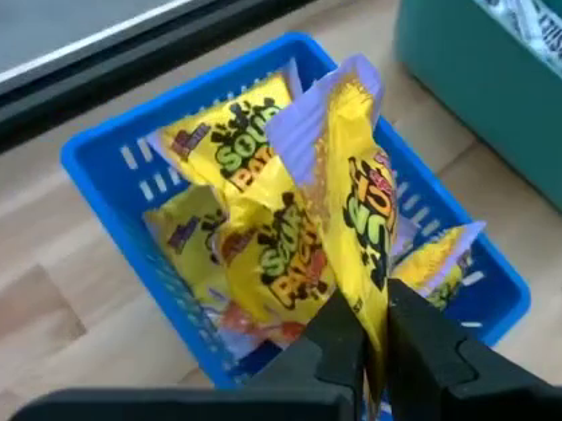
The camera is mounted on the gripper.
- Estimate the distance from the camera to the yellow packet at (356, 224).
1: 4 in
2: 7 in
3: 25 in
4: 13 in
- 1
- Tell me the distance between the surface at (220, 311) and the yellow packet at (356, 224).
1: 4 in
2: 10 in
- 1
- Find the distance between the blue bin at (113, 217) and the camera.
1: 6 in
2: 2 in
3: 3 in
- 1
